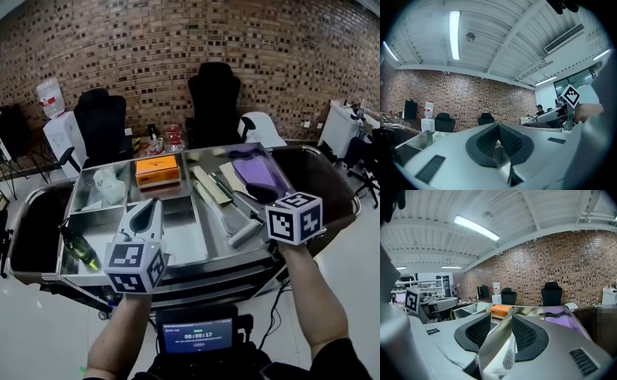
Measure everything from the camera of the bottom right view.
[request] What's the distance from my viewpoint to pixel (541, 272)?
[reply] 208.1 cm
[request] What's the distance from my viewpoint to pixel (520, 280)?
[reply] 267.6 cm
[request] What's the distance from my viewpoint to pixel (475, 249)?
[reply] 376.4 cm
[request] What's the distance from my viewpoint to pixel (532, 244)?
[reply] 222.2 cm
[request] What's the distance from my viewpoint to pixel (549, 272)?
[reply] 189.4 cm
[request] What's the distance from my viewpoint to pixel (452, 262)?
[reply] 484.6 cm
